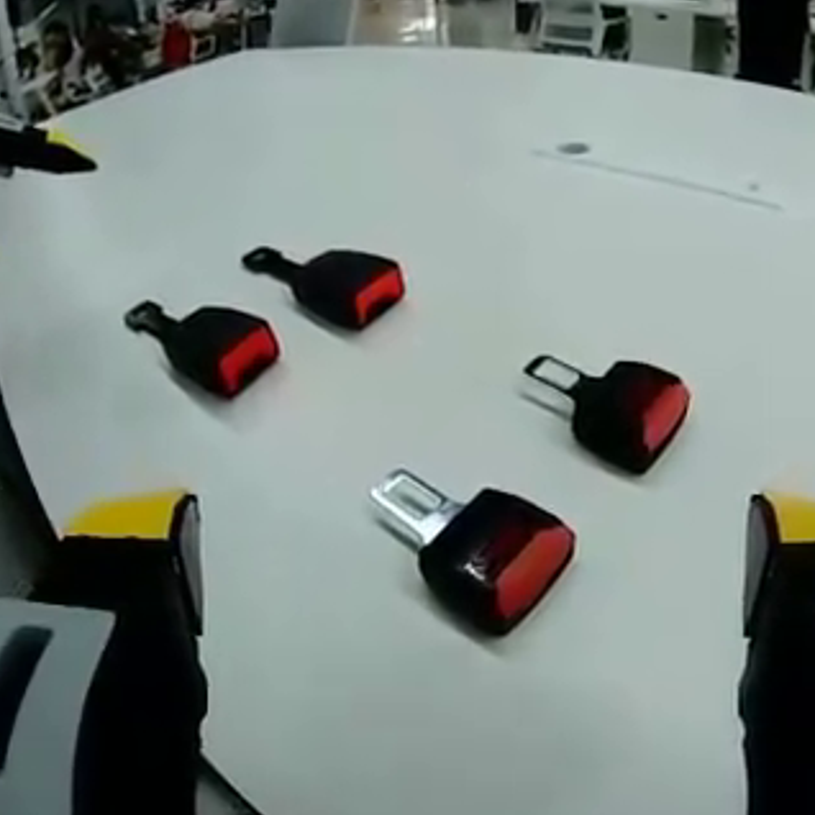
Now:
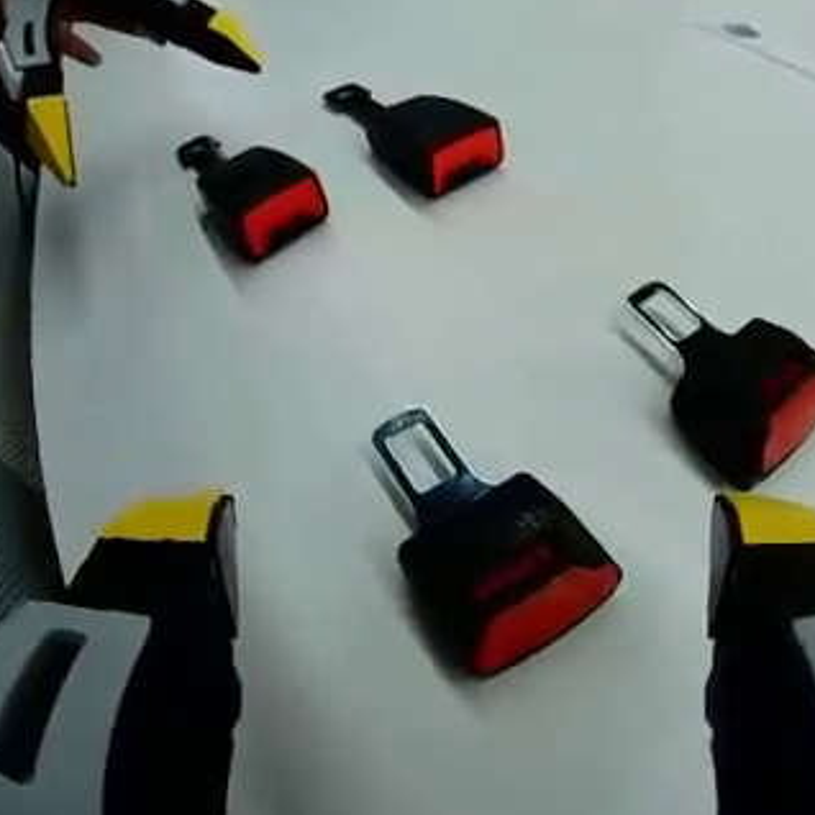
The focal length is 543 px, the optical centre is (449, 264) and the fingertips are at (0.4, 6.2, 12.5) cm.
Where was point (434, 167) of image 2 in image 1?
[357, 305]
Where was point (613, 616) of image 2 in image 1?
[580, 572]
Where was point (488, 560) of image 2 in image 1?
[481, 542]
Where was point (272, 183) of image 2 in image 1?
[232, 334]
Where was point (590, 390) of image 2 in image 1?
[512, 435]
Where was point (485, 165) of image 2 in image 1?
[393, 298]
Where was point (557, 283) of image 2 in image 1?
[468, 371]
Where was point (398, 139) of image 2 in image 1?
[320, 288]
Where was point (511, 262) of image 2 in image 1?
[430, 364]
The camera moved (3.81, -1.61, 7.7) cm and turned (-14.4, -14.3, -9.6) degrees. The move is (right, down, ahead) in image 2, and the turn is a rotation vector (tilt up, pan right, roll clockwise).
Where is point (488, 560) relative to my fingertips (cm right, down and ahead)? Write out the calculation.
Match in image 1: (481, 542)
Lens distortion: large, but it has little effect on this depth
Corrected for the turn = (481, 542) rotated by (14.4, 14.3, 9.6) degrees = (578, 405)
Parallax in y = 405 - 560 = -155 px
Pixels from centre = 405 - 264 = 141 px
Depth = (focal length * move down - pixels from centre * move ahead) / parallax = (543 * (-1.61) - 141 * 7.7) / (-155) = (-874.23 - 1085.7) / (-155) = -1959.93 / (-155) = 12.6 cm
Right of the camera ≈ 1.0 cm
Down from the camera ≈ 7.7 cm
From the fingertips = (right, down, depth) - fingertips = (1.0, 7.7, 12.6) - (0.4, 6.2, 12.5) = (0.6, 1.5, 0.1) cm
If I closed now, would that point be between the fingertips? maybe
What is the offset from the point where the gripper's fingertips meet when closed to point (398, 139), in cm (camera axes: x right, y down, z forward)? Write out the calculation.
Match in image 1: (320, 288)
Lens distortion: small
Corrected for the turn = (320, 288) rotated by (14.4, 14.3, 9.6) degrees = (466, 140)
Parallax in x = 466 - 398 = 68 px
Pixels from centre = 466 - 449 = 17 px
Depth = (focal length * move right - pixels from centre * move ahead) / parallax = (543 * 3.81 - 17 * 7.7) / 68 = (2068.83 - 130.9) / 68 = 1937.93 / 68 = 28.5 cm
Right of the camera = (x - centre x) * depth / focal length = (398 - 449) * 28.5 / 543 = -2.7 cm
Down from the camera = (y - centre y) * depth / focal length = (139 - 264) * 28.5 / 543 = -6.6 cm
From the fingertips = (right, down, depth) - fingertips = (-2.7, -6.6, 28.5) - (0.4, 6.2, 12.5) = (-3.1, -12.8, 16.0) cm
If I closed now, would that point be between the fingertips? no
